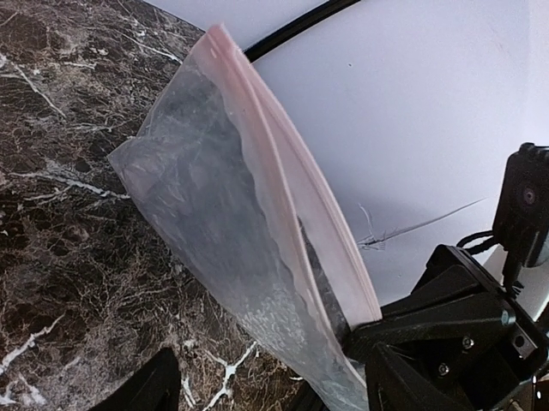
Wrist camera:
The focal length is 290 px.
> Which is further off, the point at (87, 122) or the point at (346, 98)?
The point at (346, 98)
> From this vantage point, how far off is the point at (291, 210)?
3.5 inches
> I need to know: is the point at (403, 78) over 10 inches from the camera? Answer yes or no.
Yes
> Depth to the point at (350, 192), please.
27.6 inches
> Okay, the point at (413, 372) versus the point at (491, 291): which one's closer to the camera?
The point at (413, 372)
